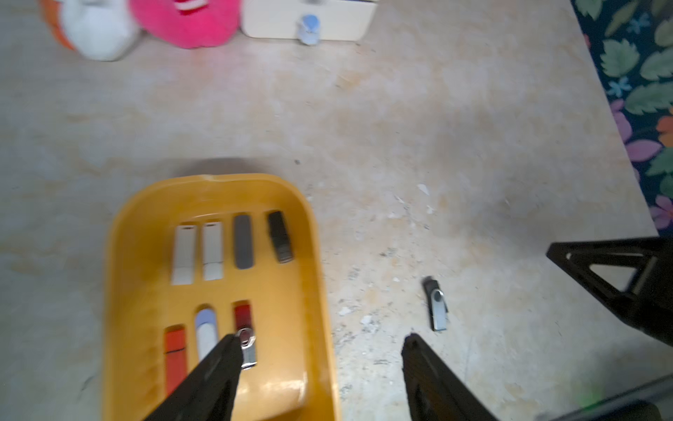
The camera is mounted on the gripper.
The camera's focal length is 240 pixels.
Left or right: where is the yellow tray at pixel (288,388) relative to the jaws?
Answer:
left
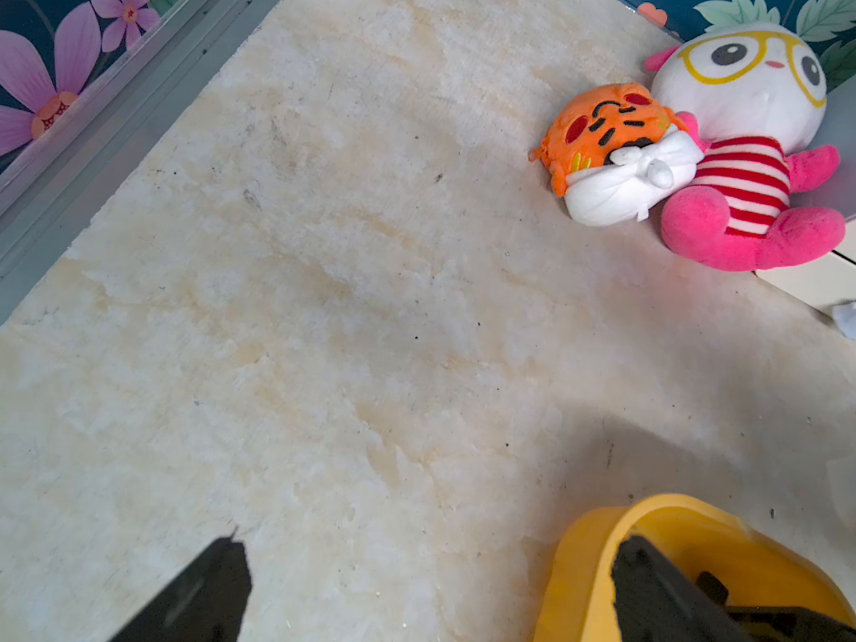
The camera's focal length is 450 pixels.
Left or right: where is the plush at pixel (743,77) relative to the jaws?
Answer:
right
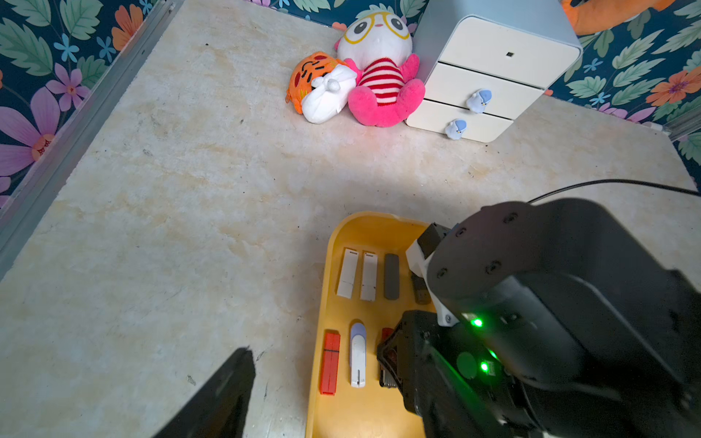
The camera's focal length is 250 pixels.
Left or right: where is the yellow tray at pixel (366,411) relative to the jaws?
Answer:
right
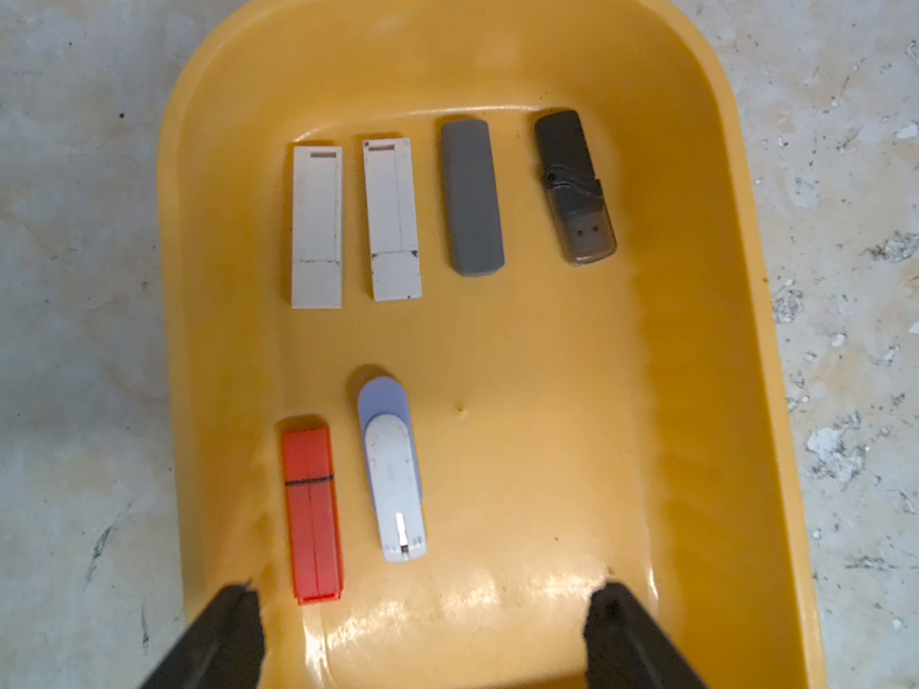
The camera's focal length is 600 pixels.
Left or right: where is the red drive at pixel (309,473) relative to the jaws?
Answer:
left
